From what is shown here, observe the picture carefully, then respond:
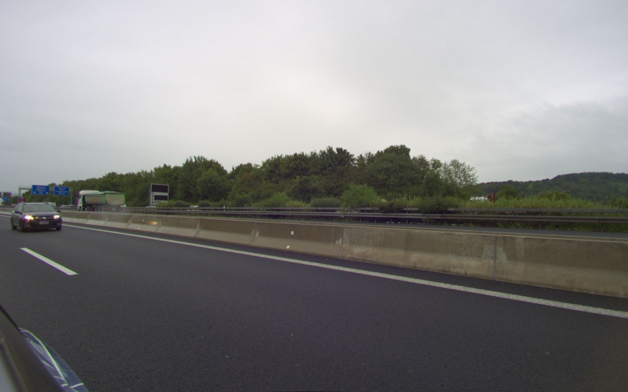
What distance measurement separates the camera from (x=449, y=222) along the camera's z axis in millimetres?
23176

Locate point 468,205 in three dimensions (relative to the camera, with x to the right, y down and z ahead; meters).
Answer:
(10.41, 0.68, 21.27)

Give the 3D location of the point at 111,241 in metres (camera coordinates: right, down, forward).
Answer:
(-7.65, 1.74, 12.60)

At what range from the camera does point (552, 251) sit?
18.1 ft

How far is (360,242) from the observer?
315 inches

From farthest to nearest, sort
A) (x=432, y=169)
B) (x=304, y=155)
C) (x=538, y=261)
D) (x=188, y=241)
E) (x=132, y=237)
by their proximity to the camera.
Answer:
(x=304, y=155), (x=432, y=169), (x=132, y=237), (x=188, y=241), (x=538, y=261)

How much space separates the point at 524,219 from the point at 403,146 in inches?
1692

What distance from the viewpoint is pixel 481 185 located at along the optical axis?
60153mm

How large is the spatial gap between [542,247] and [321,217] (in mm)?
24751

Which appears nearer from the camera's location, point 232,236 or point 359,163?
point 232,236

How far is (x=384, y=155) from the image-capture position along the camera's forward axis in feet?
195

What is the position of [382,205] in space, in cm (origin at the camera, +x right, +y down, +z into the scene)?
(555, 82, 2463)

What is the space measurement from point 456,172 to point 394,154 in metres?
11.9

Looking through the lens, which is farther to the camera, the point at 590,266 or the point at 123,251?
the point at 123,251

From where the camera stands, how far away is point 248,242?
10629 millimetres

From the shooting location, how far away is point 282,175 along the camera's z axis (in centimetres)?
6986

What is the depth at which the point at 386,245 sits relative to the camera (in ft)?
24.7

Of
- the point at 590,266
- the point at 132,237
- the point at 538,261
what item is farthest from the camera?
the point at 132,237

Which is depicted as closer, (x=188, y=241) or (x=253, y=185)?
(x=188, y=241)

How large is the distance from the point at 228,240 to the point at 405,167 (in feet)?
155

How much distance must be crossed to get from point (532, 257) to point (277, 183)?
68053mm

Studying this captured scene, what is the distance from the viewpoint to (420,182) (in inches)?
2138

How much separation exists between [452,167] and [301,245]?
2418 inches
